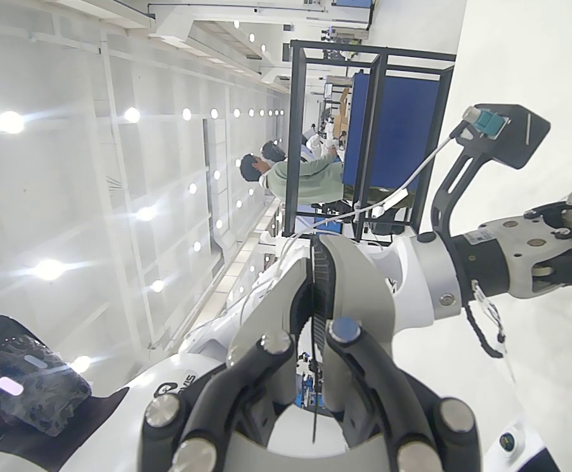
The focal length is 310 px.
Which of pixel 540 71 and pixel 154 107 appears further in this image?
pixel 154 107

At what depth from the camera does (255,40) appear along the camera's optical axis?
6.555 meters

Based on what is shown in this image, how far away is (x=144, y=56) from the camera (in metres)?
4.656

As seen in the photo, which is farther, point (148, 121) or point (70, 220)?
point (148, 121)

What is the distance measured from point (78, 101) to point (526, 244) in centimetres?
457.6

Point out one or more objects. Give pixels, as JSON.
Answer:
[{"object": "thin black zip tie", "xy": [314, 418]}]

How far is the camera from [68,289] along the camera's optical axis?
3.596 meters

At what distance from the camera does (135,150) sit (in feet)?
14.935

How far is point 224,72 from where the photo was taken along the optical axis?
21.401ft

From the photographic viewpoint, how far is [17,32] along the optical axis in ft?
9.684

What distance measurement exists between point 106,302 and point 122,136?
90.57 inches

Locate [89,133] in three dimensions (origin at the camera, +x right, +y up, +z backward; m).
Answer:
(-2.376, 1.251, -3.798)

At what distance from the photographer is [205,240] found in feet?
20.416

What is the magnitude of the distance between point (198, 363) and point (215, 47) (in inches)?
270.46

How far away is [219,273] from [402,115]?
542.1 cm

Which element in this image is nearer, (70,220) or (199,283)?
(70,220)

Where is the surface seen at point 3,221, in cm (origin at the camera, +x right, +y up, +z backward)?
(-275.5, 14.6, -294.1)

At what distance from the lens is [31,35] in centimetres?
307.0
